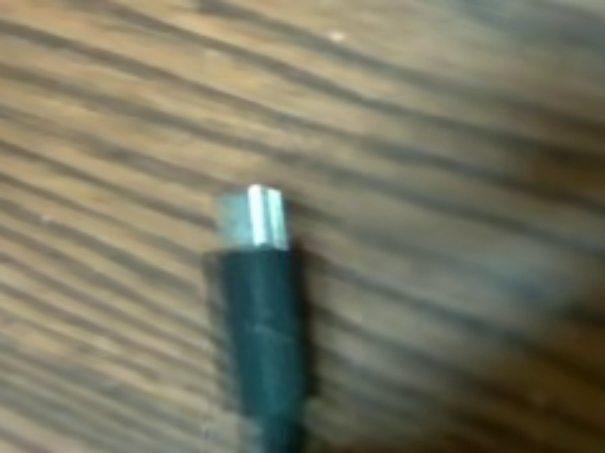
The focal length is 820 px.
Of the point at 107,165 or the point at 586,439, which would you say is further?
the point at 107,165

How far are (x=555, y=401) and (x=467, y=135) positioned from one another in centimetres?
3.2

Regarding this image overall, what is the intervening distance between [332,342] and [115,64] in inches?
1.88

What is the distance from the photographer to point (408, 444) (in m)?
0.097

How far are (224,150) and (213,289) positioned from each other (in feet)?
0.059

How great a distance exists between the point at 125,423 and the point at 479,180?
2.30 inches

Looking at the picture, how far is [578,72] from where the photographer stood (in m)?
0.089

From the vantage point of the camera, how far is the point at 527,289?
0.300 ft

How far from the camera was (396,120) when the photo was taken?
0.319ft

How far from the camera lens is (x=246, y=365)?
0.332 ft

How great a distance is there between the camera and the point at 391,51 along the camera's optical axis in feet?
0.319

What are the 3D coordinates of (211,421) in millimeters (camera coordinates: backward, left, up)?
(-108, 12, -26)

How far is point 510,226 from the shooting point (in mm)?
92

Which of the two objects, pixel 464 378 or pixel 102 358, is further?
pixel 102 358

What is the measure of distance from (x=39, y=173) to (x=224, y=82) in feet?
0.103

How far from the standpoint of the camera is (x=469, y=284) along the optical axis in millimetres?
94

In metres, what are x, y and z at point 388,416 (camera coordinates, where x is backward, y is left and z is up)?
(-0.098, -0.011, -0.023)

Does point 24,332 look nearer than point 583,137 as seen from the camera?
No

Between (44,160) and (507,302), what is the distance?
0.220ft

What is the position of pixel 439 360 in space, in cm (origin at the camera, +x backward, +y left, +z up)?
(-9.6, -1.6, -1.6)

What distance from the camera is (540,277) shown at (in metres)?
0.091
